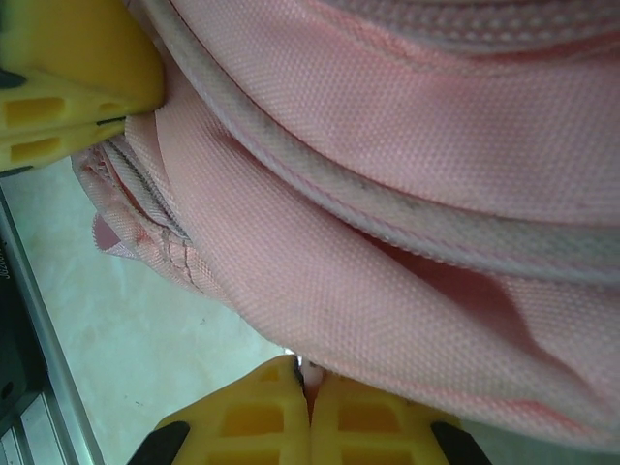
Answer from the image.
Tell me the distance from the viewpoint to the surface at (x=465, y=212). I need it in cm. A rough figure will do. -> 6
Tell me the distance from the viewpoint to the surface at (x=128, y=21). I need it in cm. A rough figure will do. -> 8
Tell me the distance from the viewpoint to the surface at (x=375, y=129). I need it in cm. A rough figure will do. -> 7
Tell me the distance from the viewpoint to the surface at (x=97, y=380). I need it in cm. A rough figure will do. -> 19
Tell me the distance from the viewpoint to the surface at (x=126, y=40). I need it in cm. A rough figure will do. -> 8
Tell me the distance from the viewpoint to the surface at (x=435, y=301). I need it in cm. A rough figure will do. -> 6
